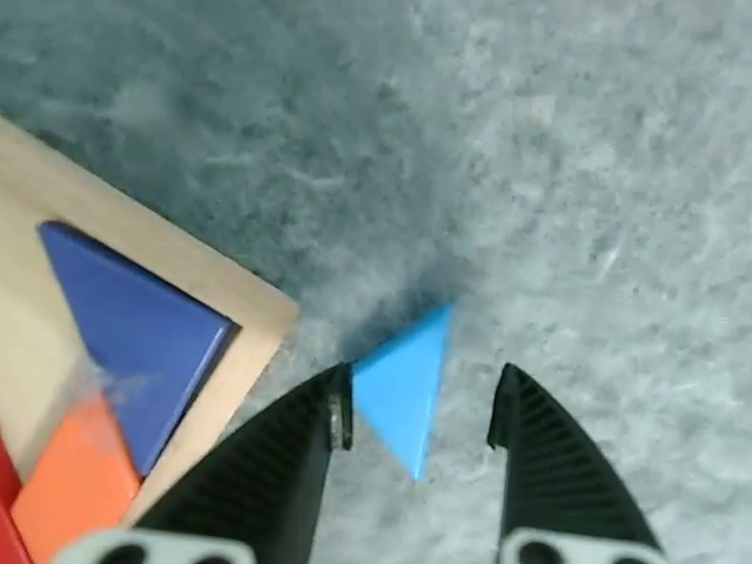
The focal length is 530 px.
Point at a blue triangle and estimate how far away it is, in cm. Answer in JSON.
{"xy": [155, 340], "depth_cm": 12.8}
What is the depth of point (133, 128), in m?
0.126
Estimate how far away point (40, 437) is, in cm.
14.0
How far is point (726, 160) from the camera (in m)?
0.132
